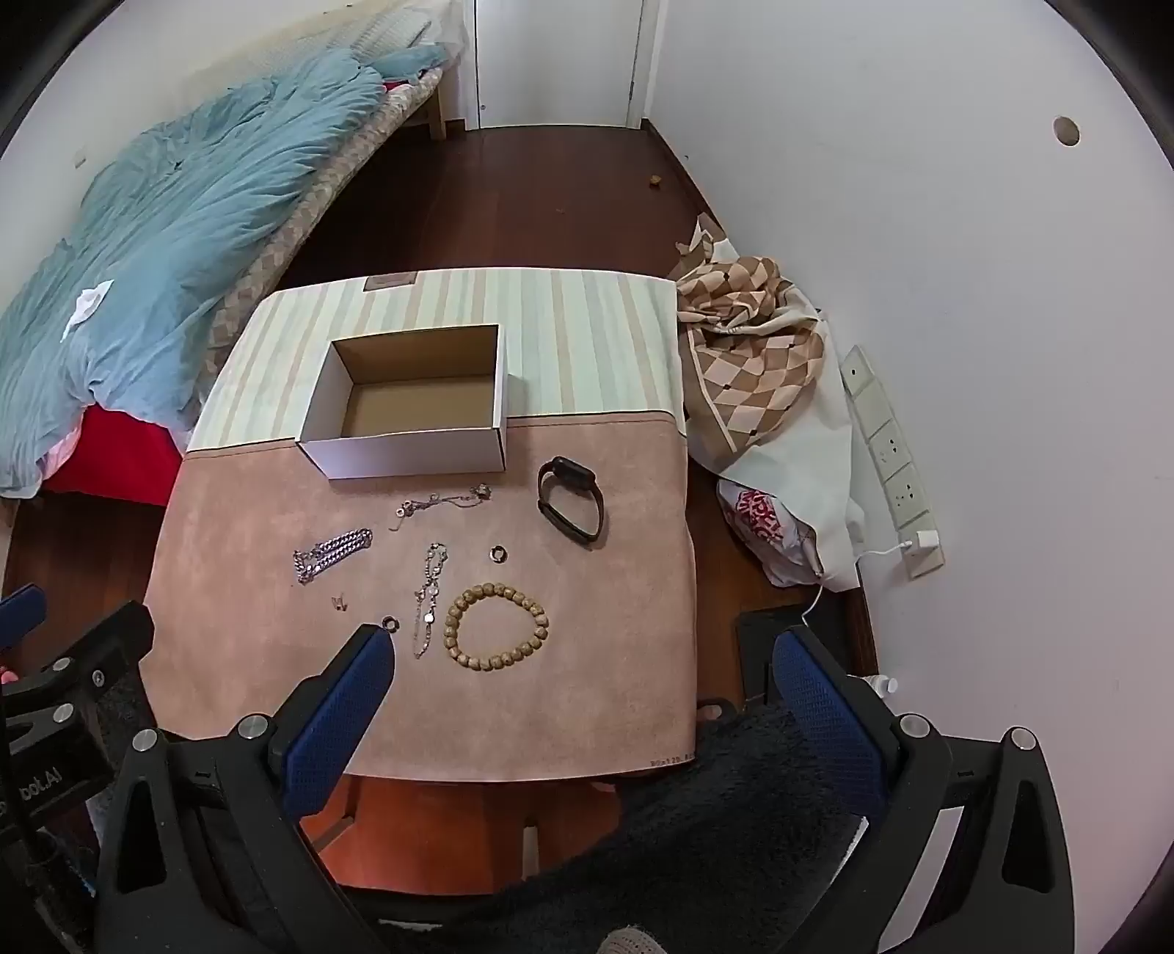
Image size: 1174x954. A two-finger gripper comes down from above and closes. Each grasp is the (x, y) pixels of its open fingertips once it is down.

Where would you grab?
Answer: [[558, 502], [591, 464]]

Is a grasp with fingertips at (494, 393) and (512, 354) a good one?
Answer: No

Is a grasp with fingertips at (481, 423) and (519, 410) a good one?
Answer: No

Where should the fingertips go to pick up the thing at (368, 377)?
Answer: [[478, 395], [527, 397]]

